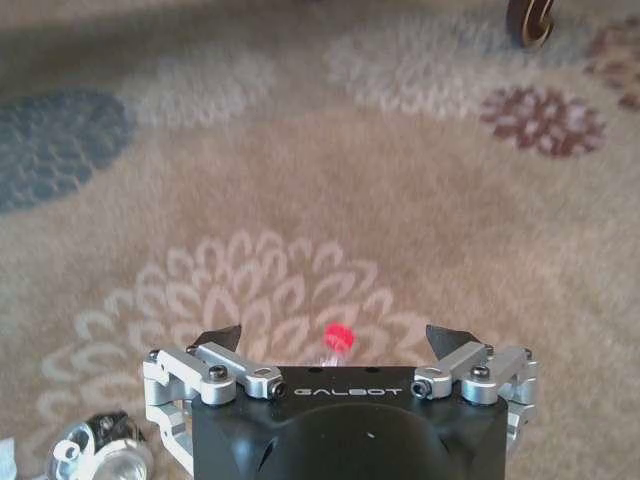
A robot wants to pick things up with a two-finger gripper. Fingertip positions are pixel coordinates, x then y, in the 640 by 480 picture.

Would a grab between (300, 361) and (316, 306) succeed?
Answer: No

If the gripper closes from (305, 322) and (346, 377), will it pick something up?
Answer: No

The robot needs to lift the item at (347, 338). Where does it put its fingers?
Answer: [[331, 358], [345, 323]]

